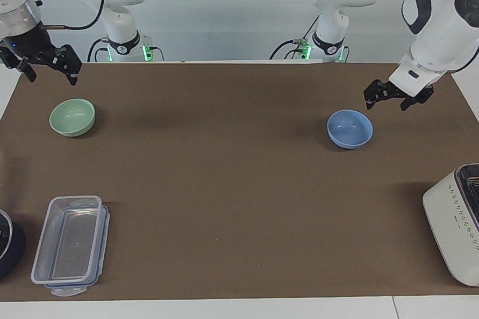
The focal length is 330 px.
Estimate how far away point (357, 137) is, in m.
1.046
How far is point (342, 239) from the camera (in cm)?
87.2
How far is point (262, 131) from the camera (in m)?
1.072
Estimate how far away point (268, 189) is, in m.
0.952
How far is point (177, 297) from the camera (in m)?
0.785
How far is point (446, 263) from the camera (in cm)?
83.2
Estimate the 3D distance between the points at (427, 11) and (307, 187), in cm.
53.9
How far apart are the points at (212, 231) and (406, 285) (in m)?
0.496
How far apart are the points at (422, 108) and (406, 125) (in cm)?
11.4
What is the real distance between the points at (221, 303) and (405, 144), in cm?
73.4
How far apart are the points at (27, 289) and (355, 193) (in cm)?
88.3
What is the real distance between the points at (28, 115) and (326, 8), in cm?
107.6
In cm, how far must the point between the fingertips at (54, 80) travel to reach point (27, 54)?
12.6
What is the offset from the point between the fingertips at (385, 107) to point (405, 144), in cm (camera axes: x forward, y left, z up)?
17.3, -14.6, -10.6
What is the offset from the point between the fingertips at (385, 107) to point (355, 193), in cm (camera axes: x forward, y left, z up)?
7.4, 5.0, -24.2
